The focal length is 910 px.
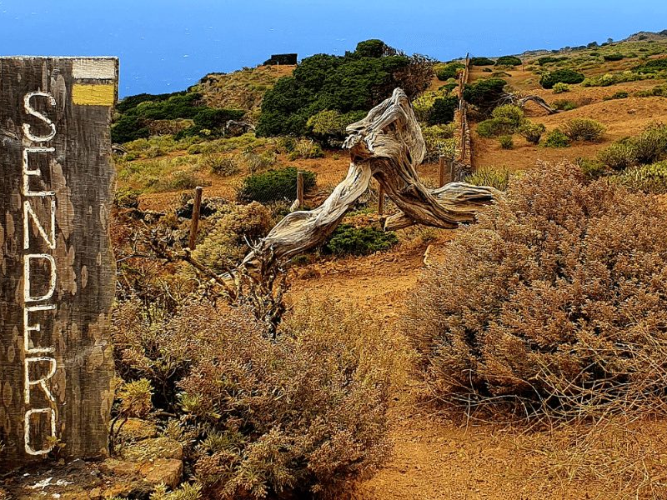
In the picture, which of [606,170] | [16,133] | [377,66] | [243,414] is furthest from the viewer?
[377,66]

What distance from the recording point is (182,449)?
386cm

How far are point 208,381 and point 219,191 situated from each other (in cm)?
1421

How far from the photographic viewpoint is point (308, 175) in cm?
1707

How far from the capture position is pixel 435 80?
110ft

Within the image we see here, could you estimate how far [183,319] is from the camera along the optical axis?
4.44 meters

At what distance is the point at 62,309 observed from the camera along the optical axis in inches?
141

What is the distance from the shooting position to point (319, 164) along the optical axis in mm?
19739

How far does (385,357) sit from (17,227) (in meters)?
2.29

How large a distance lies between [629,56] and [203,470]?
41.9 meters

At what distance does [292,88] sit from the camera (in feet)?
94.6

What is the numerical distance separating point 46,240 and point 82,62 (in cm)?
67

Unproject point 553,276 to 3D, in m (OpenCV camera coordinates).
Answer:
(1.25, 0.15, 5.07)

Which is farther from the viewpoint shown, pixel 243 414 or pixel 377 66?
pixel 377 66

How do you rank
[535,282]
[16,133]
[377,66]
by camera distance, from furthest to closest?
[377,66], [535,282], [16,133]

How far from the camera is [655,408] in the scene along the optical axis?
4218mm

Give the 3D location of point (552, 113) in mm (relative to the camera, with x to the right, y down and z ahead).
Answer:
(5712, -3555, 23279)

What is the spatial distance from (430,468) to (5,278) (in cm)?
246

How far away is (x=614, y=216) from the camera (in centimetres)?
516

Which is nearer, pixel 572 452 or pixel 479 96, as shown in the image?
pixel 572 452

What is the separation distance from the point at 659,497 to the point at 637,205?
6.81 ft

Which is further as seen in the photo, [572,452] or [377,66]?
[377,66]

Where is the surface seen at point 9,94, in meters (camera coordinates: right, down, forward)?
(-1.16, -0.56, 3.39)
